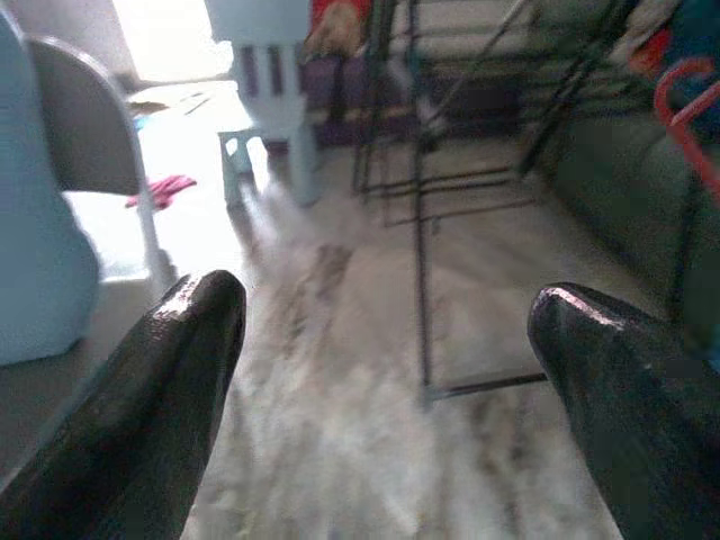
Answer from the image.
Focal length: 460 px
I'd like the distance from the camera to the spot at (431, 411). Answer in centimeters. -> 97.8
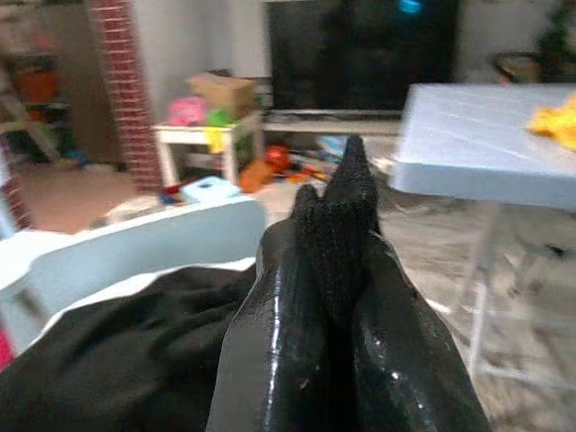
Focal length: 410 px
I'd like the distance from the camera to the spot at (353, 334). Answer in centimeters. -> 6.2
